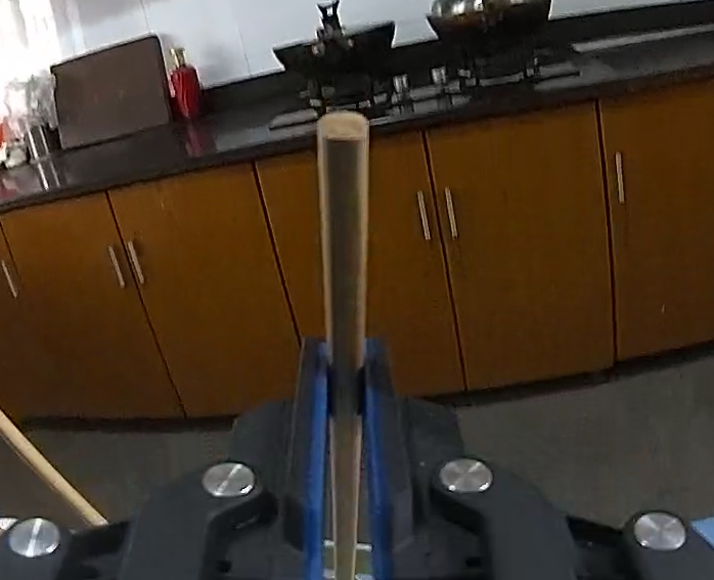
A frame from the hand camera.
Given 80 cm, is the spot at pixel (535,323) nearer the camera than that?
no
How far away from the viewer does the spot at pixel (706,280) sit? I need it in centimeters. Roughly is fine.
136
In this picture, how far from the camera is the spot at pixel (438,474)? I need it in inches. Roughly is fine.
3
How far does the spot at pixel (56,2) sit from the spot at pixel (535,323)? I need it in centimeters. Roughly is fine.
179
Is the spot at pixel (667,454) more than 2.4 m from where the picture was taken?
no
